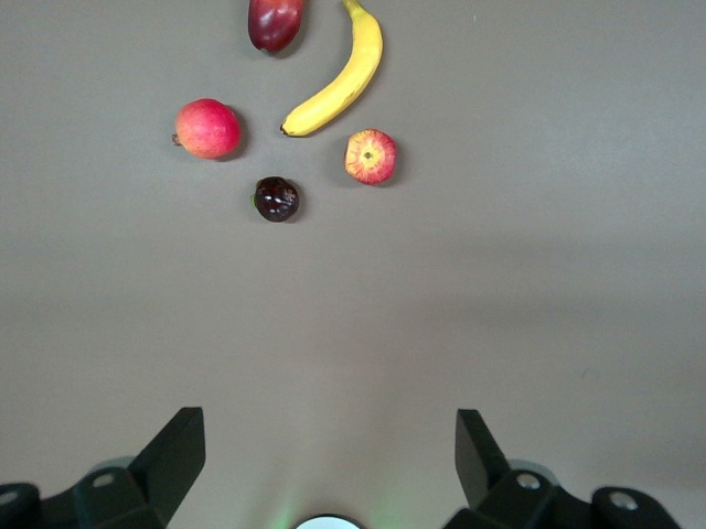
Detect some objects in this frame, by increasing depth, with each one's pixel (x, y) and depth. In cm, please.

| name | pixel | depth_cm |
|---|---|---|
| dark red apple | [273, 24] | 52.2 |
| red yellow apple | [370, 158] | 53.1 |
| yellow banana | [364, 58] | 53.6 |

